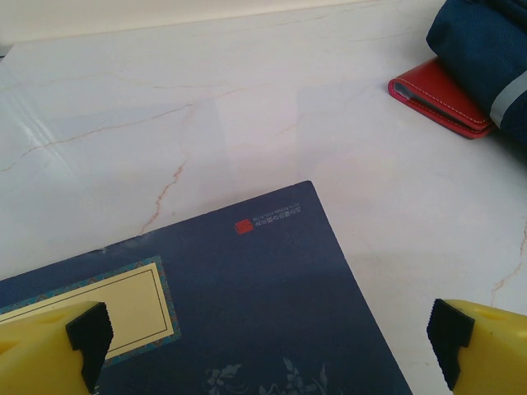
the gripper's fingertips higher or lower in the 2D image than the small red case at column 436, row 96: lower
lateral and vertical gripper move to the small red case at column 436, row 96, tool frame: 11.8 cm to the right; 3.4 cm up
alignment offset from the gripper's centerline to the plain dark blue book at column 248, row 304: 0.8 cm to the left; 2.4 cm down
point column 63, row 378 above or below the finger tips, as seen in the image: below
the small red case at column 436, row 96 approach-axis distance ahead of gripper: 16.6 cm
